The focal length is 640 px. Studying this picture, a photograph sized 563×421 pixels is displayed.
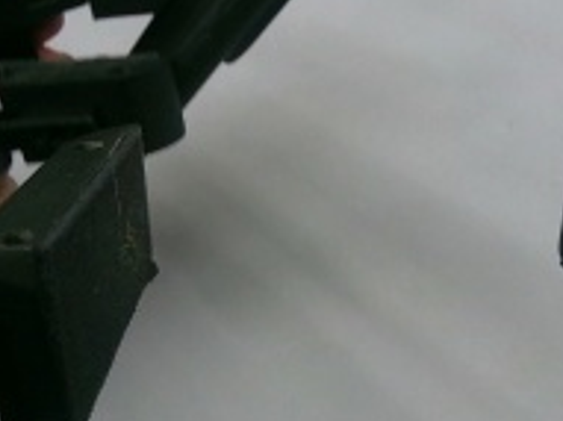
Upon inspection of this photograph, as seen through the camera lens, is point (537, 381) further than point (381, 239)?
No

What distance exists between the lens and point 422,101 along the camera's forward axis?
274 millimetres

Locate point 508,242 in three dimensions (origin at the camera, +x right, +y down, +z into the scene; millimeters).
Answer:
(80, 11, 222)

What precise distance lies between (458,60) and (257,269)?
0.129 meters

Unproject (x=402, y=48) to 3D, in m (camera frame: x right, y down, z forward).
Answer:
(0.057, -0.077, 0.297)

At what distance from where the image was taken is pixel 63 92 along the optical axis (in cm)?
14.7

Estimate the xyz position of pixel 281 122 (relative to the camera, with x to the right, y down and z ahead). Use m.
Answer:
(0.000, -0.041, 0.297)

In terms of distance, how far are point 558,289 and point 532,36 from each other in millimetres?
124

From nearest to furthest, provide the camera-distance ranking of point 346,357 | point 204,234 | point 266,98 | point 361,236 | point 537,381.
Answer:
1. point 537,381
2. point 346,357
3. point 361,236
4. point 204,234
5. point 266,98

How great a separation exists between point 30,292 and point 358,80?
240 mm

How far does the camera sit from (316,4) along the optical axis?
33.9cm

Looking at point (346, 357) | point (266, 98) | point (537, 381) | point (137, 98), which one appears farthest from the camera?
point (266, 98)

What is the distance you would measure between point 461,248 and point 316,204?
6.3cm

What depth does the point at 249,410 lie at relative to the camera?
0.222 meters

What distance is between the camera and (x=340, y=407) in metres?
0.211

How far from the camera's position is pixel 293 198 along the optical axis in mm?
269

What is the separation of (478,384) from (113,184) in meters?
0.149

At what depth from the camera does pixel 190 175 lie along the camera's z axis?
0.298 m

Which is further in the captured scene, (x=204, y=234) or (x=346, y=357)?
(x=204, y=234)

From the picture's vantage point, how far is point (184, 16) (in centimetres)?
16.2

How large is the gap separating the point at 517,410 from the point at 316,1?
0.235 meters

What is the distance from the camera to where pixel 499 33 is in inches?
11.05

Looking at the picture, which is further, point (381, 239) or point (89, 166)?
point (381, 239)
